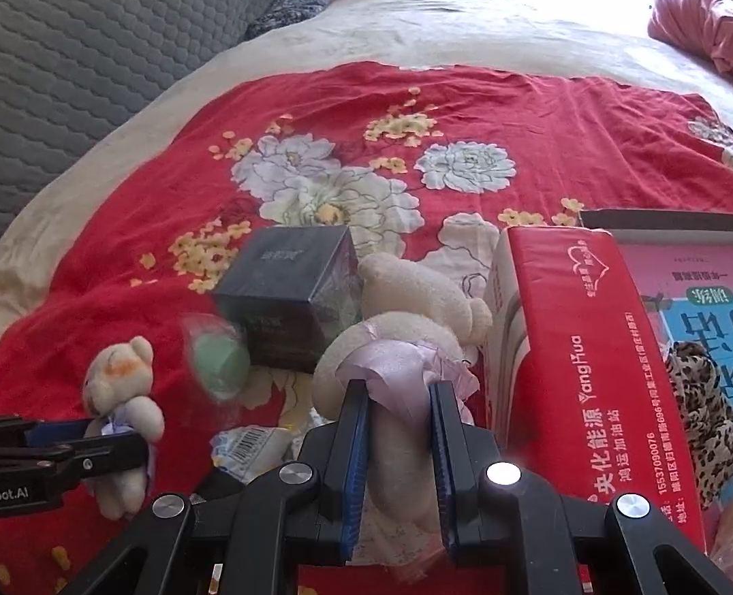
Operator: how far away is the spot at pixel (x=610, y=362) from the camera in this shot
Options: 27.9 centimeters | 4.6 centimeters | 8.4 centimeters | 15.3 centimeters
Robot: 15.3 centimeters
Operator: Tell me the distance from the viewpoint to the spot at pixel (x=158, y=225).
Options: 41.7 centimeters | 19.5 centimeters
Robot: 41.7 centimeters
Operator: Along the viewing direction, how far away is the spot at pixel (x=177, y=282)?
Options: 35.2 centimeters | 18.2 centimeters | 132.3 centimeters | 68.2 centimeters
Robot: 35.2 centimeters
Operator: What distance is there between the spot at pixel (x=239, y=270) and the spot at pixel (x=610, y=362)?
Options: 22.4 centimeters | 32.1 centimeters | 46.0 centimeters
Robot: 22.4 centimeters
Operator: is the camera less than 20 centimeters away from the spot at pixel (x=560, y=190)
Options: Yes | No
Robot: No
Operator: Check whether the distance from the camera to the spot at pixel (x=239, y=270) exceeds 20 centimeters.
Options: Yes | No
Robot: Yes
